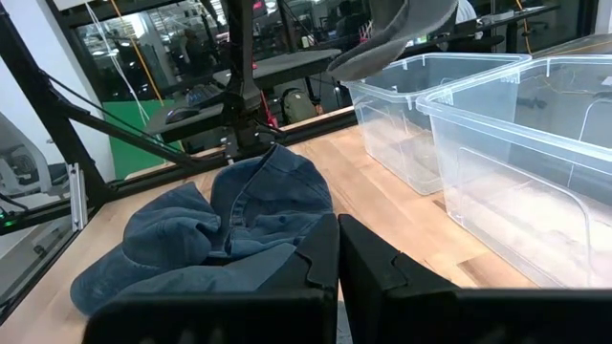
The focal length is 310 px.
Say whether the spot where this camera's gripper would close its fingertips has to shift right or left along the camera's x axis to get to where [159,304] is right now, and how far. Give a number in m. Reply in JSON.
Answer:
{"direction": "left", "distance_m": 0.027}

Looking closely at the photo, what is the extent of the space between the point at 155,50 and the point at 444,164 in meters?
2.648

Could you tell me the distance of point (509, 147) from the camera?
23.0cm

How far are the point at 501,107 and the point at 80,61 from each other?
277.5cm

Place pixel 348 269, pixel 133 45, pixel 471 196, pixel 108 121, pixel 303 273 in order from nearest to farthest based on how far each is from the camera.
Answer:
1. pixel 303 273
2. pixel 348 269
3. pixel 471 196
4. pixel 108 121
5. pixel 133 45

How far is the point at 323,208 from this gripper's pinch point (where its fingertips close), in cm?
31.7

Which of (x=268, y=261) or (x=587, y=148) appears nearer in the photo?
(x=587, y=148)

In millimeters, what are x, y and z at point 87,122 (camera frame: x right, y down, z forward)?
(-430, -98, 598)

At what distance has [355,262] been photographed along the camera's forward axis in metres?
0.079

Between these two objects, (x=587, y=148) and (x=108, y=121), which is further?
(x=108, y=121)

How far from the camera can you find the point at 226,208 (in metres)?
0.456

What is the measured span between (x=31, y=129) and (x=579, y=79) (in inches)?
103.04

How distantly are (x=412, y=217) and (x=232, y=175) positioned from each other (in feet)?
0.844

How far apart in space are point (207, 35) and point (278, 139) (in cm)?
220.2

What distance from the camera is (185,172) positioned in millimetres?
720

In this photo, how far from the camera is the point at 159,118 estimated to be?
1.001 meters

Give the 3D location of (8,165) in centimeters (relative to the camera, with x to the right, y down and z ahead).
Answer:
(-168.5, -4.2, 172.3)

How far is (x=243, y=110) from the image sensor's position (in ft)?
2.127

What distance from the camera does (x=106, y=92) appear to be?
2365 mm

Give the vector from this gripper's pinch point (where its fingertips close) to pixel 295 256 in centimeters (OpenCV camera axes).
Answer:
(-1.3, 0.1, -3.7)

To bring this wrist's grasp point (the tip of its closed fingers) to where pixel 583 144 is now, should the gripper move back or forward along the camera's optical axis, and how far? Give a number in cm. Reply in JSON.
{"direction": "forward", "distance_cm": 6.4}

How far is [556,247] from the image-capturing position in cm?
22.9

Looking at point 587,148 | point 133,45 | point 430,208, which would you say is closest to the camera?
point 587,148

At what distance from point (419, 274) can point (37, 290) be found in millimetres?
580

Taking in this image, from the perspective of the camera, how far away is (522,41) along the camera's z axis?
103.09 inches

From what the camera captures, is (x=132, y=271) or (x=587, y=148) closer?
(x=587, y=148)

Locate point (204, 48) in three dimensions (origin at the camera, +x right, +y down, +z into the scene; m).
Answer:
(-0.864, -1.034, 2.553)
